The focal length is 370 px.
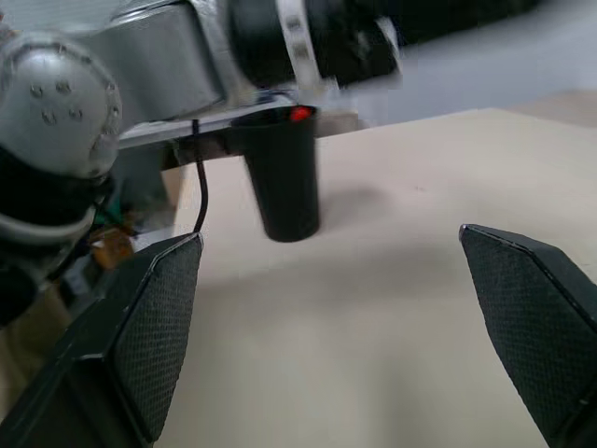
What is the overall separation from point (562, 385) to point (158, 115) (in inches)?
7.52

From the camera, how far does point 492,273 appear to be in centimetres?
8.6

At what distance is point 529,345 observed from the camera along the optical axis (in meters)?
0.072

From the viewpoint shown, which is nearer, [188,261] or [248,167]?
[188,261]

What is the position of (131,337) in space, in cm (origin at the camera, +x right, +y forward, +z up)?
(-2.7, 6.1, -1.9)

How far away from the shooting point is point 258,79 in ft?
0.602

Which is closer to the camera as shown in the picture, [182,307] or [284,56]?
[182,307]

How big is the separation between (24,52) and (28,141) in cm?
3.9

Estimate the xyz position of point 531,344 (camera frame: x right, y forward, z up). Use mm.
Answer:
(47, 72, -24)

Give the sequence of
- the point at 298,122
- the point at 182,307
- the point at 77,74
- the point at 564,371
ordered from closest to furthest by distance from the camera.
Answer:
the point at 564,371, the point at 182,307, the point at 77,74, the point at 298,122

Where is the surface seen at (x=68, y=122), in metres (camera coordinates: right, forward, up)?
(-0.104, 0.167, 0.046)

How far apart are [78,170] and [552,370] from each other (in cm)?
20.8

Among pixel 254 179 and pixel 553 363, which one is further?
pixel 254 179

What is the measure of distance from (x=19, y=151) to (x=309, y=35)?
5.73 inches

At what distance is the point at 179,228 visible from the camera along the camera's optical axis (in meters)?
0.414

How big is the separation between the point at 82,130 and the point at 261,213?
199 mm

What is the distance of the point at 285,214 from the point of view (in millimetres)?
341

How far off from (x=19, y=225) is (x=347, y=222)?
272mm

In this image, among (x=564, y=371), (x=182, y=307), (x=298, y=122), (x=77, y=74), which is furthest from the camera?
(x=298, y=122)

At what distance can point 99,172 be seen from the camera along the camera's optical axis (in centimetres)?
19.8

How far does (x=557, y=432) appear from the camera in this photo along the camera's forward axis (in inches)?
2.53

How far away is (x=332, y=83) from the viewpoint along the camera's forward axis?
0.177 metres

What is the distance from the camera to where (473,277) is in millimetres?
95
